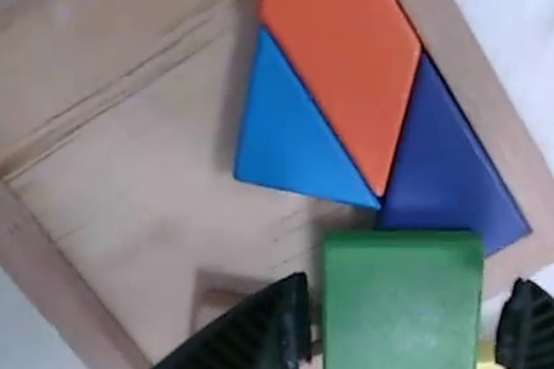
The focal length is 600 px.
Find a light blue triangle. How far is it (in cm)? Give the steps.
Position in the image: (285, 140)
Endpoints: (235, 173), (323, 116)
Size in pixels = sqrt((323 - 235)**2 + (173 - 116)**2) = 105 px
Physical size ~ 2.3 cm
Distance = focal length * physical size / size in pixels = 600 * 2.3 / 105 = 13.1 cm
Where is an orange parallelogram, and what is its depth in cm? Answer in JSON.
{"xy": [338, 11], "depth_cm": 12.3}
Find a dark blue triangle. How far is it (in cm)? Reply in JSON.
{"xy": [452, 171], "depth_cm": 13.5}
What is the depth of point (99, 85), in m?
0.13
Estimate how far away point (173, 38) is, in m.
0.13
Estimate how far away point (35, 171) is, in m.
0.14
